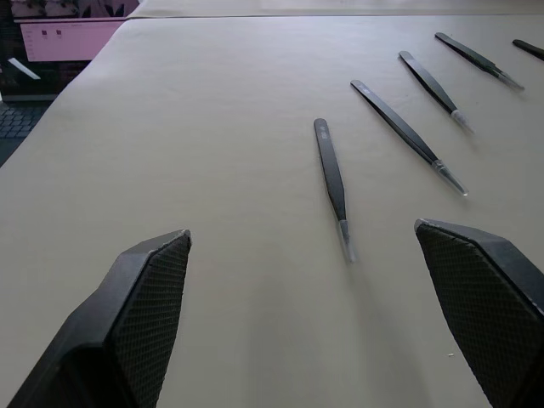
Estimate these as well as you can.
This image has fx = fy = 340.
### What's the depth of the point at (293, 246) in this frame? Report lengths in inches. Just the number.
6.0

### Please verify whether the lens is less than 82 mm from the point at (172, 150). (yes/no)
no

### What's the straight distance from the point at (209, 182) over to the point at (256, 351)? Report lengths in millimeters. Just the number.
94

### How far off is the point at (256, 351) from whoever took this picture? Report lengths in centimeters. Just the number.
11.8

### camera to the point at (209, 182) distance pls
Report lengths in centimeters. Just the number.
18.2

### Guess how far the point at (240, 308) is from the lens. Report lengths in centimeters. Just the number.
12.9

